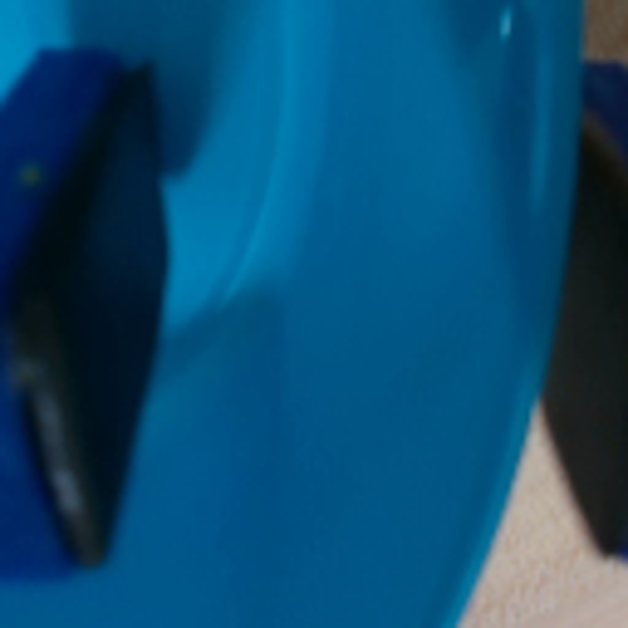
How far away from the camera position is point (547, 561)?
104mm

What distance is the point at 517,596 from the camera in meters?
0.107

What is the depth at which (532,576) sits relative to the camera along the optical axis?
105 mm

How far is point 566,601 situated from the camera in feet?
0.350

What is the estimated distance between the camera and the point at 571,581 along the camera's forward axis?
4.17 inches

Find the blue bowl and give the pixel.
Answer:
(345,296)

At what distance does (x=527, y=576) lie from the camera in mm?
105

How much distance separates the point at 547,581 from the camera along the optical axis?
0.348 feet
